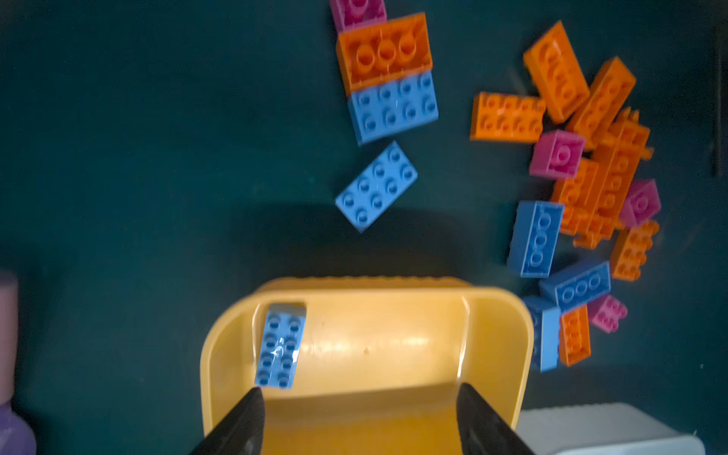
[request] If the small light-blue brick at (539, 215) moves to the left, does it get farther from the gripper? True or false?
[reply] False
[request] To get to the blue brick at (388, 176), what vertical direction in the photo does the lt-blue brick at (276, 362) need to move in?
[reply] up
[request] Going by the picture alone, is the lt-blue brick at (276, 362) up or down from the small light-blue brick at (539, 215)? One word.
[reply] down
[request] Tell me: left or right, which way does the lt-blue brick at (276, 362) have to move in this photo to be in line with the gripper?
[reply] right
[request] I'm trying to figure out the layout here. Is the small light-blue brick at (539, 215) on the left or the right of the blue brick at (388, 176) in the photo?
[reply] right
